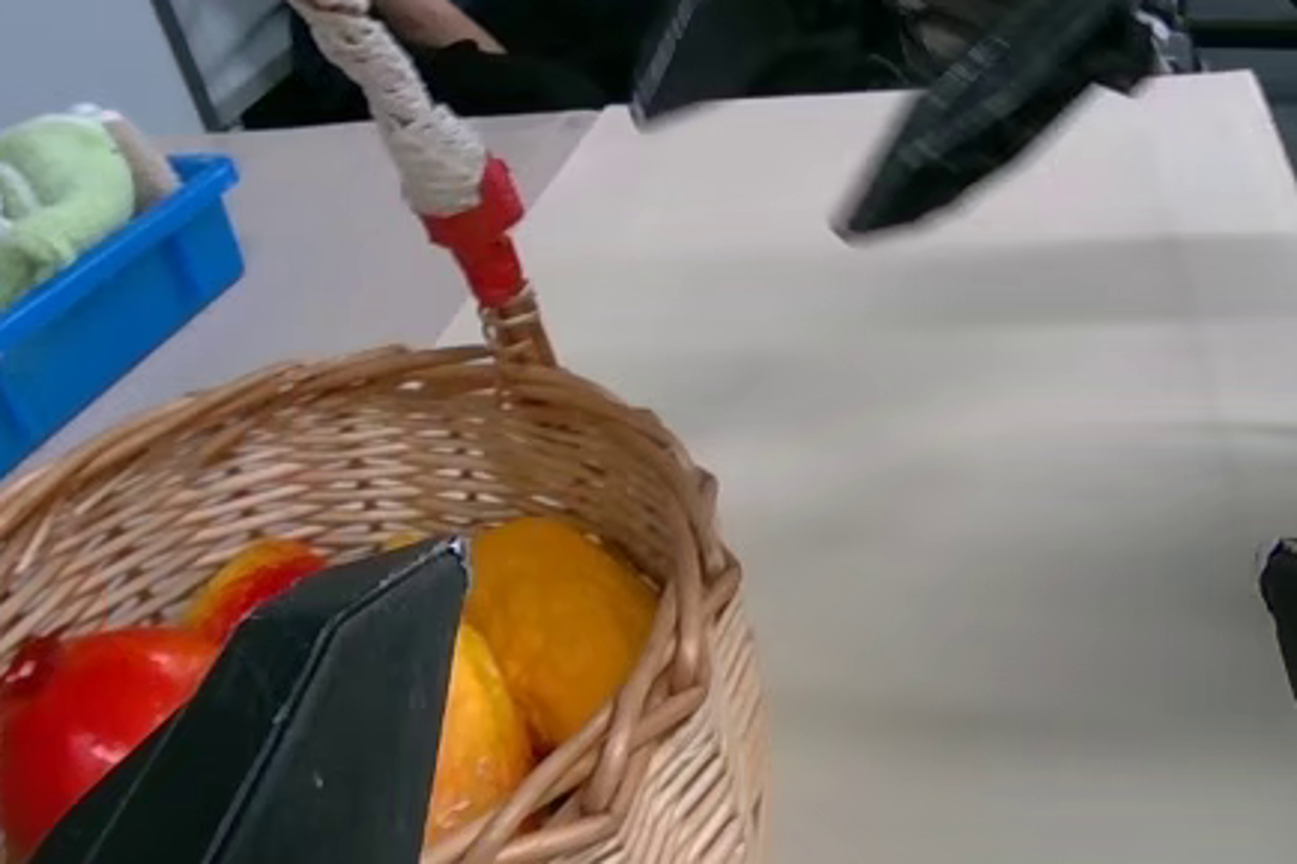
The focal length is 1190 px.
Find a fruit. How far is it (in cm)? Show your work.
Pixel: (563, 608)
Opposite edges: (494, 653), (637, 578)
Apparent size = √((637 - 494)² + (653 - 578)²) = 161 px
Actual size ≈ 4.0 cm
Distance = focal length · actual size / apparent size = 1190 · 4.0 / 161 = 29.6 cm
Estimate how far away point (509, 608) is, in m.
0.30
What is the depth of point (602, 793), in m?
0.21
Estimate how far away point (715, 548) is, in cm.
25.7
